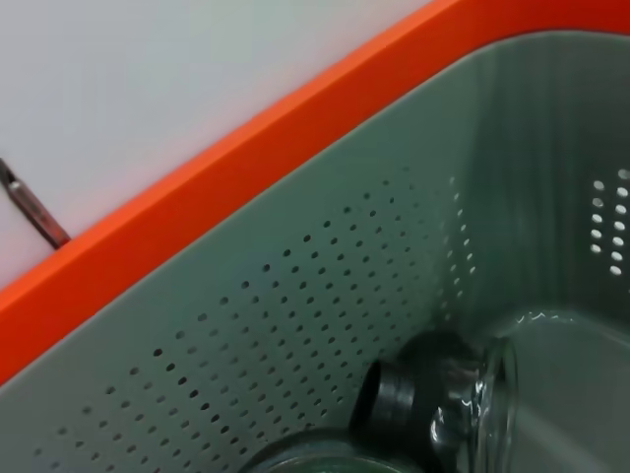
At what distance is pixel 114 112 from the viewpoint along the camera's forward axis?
0.604ft

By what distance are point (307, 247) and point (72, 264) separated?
0.287 ft

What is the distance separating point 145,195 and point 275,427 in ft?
0.439

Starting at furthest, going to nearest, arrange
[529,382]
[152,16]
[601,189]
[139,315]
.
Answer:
[529,382] → [601,189] → [139,315] → [152,16]

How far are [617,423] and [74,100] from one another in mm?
267

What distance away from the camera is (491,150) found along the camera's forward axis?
0.835ft

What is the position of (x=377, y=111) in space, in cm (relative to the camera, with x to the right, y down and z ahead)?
(2.5, -4.7, 22.0)

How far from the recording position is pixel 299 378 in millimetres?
270

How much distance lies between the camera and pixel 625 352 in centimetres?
30.0

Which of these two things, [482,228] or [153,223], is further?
[482,228]

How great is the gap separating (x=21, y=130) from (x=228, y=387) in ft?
0.418

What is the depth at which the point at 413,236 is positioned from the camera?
0.867 feet

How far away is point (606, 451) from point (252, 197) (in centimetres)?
20.1

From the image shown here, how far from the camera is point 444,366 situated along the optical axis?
9.58 inches

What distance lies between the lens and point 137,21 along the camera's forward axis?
177mm

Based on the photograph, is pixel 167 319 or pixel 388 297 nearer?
pixel 167 319

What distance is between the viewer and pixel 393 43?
8.29 inches

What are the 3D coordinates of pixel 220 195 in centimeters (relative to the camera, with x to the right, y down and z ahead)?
(-3.0, -1.5, 20.2)

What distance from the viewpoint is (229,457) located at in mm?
266

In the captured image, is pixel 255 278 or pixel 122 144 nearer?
pixel 122 144

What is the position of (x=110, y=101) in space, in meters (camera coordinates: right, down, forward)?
(-0.060, -0.042, 0.182)

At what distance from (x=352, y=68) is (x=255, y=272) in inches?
3.22

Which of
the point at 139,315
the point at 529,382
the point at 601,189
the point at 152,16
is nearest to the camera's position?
the point at 152,16
